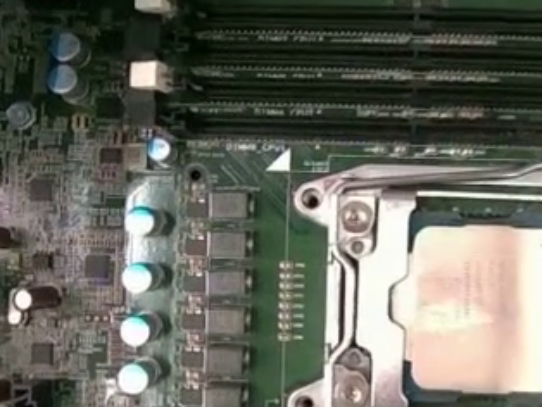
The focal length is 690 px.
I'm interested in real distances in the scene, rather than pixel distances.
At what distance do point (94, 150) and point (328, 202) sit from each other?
67mm

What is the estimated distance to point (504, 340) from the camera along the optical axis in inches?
6.67

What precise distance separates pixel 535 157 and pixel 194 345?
0.346 feet

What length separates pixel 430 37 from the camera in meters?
0.18

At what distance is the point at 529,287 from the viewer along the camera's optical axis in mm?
169

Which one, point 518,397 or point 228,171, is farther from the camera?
point 228,171

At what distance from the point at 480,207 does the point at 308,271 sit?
1.94 inches

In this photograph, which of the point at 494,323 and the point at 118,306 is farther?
the point at 118,306

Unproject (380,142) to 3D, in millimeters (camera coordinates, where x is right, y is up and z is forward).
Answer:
(30, 17, 185)

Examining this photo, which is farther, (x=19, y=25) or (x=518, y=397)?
(x=19, y=25)

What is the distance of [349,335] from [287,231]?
0.107 feet

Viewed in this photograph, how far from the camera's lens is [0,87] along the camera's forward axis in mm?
204

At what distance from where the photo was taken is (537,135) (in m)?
0.18

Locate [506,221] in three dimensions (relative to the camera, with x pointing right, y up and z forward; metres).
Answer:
(0.062, -0.005, 0.174)

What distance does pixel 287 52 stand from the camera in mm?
189

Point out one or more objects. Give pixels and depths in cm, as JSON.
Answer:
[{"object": "cpu", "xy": [487, 314], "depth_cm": 17.0}]

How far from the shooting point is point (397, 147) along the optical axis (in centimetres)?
18.4

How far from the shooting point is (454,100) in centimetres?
18.2
